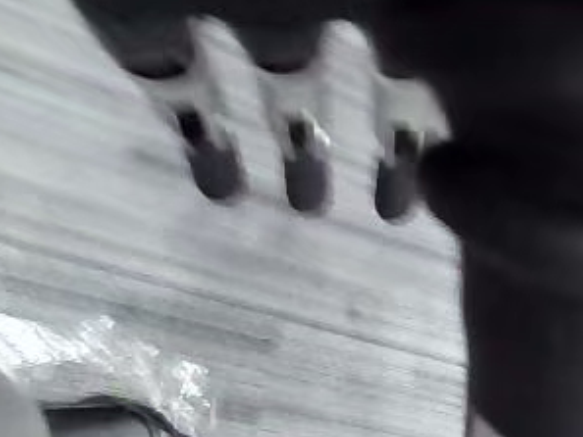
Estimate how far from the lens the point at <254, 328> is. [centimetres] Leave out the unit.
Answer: 57.7
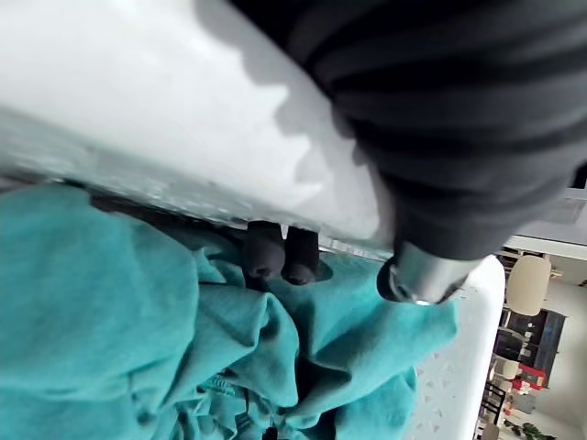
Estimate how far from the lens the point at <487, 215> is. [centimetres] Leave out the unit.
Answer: 5.4
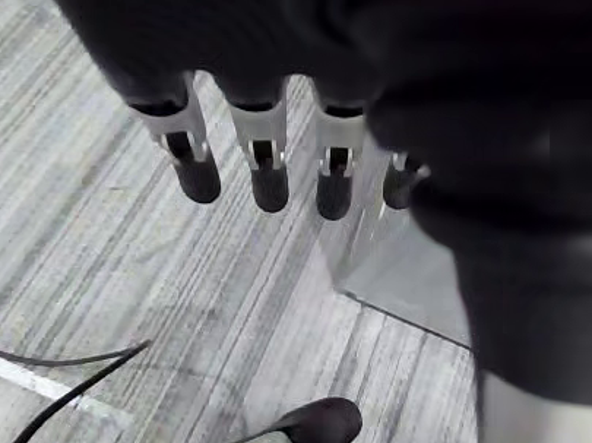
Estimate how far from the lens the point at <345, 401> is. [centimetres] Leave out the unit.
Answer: 53.6
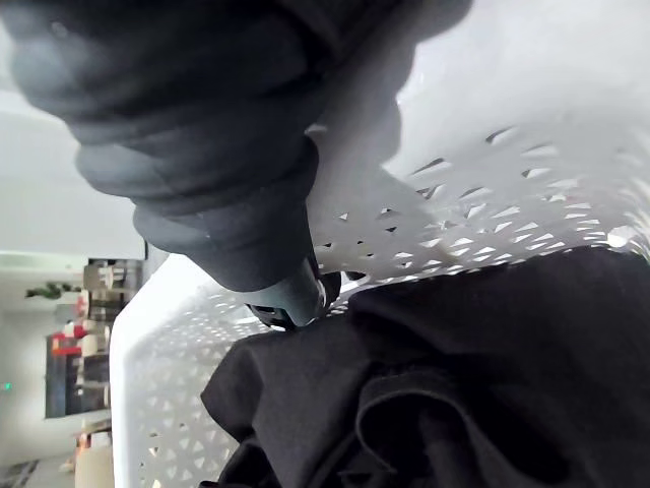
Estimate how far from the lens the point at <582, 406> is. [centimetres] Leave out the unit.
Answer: 9.9
